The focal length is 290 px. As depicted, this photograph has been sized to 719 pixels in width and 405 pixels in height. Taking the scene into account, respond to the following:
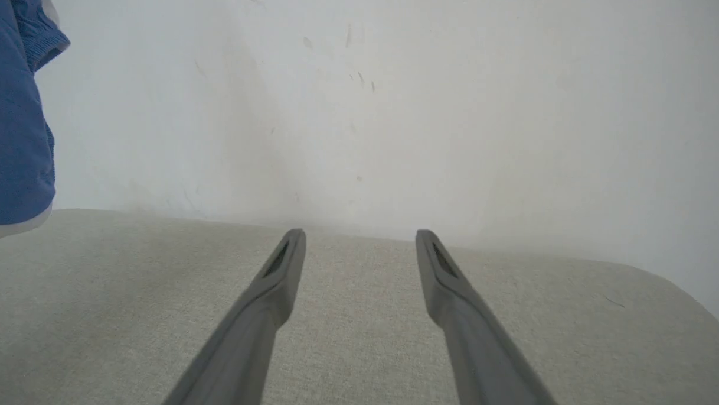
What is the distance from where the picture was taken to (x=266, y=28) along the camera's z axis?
44.6 cm

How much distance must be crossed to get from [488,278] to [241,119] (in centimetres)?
46.9

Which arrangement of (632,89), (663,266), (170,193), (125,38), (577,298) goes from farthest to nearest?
(170,193), (125,38), (663,266), (632,89), (577,298)

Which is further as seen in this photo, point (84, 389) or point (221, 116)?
point (221, 116)

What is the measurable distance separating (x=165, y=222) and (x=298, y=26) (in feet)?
1.220

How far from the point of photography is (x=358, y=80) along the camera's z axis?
0.444 meters

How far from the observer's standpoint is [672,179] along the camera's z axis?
1.265 feet

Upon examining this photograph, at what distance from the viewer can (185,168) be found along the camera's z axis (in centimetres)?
60.1

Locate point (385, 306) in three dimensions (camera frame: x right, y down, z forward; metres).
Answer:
(0.025, 0.101, 0.274)

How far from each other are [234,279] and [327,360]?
0.154 m

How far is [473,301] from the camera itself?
75 mm

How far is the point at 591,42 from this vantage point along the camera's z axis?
0.354 m

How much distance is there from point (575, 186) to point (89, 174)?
1.008 metres

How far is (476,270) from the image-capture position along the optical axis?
33.1 centimetres

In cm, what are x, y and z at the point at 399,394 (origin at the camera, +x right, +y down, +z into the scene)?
(2.8, 13.6, 19.4)

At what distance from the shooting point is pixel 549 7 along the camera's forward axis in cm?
35.2

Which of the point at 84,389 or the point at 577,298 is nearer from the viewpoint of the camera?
the point at 84,389
